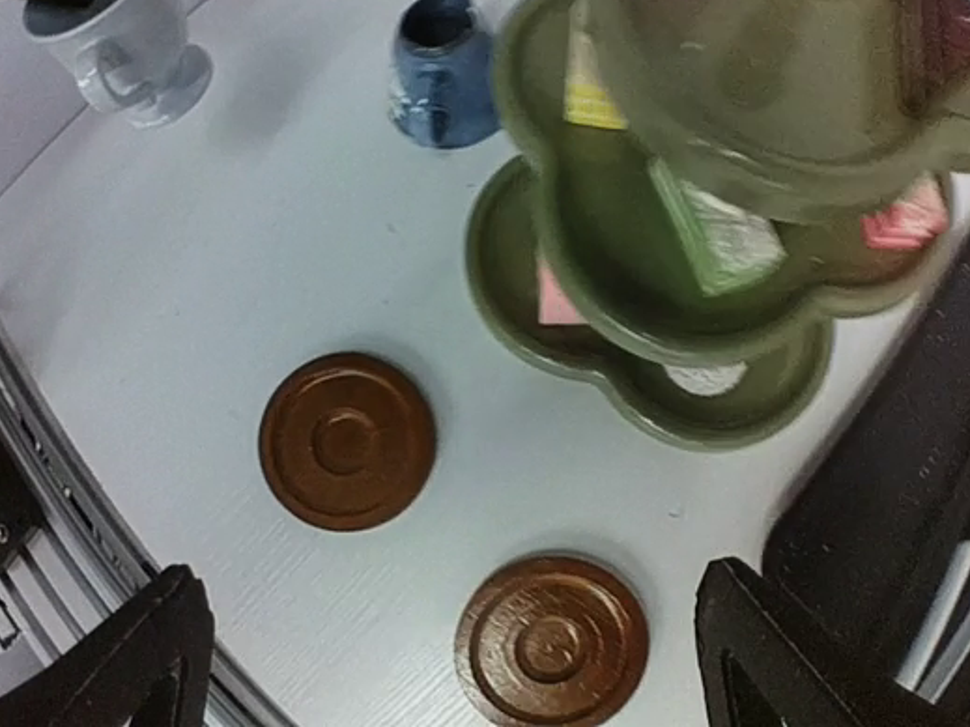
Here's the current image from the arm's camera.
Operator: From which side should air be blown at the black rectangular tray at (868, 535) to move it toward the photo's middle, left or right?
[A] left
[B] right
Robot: [B] right
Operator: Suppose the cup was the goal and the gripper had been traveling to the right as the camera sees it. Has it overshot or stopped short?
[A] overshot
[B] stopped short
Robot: [A] overshot
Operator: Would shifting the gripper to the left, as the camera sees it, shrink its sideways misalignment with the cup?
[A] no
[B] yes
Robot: [B] yes
